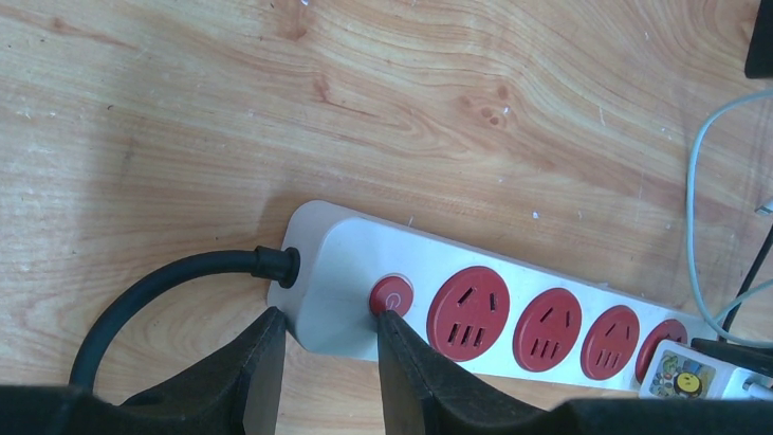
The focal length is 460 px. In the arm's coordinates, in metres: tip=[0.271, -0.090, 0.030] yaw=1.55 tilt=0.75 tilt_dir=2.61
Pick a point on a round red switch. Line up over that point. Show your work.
Round red switch: pixel (393, 291)
Spot straight below the gripper: (332, 315)
Gap right in the image ≈ 0.018 m
Gap up in the image ≈ 0.008 m
Image right, in the arm's axes = (cos(yaw), sin(yaw)) = (cos(1.55), sin(1.55)) = (0.021, 1.000)
Image up, in the arm's axes = (-sin(yaw), cos(yaw)) = (-1.000, 0.021)
Move = gap right × image right + gap up × image up = 0.018 × (0.021, 1.000) + 0.008 × (-1.000, 0.021) = (-0.008, 0.018) m
Goal = tip + move = (0.271, -0.090) + (-0.008, 0.018) = (0.263, -0.072) m
Length of the move = √((-0.008)² + 0.018²) = 0.01970 m
Lined up before the move (within 0.02 m)? 0.01970 < 0.02, so yes
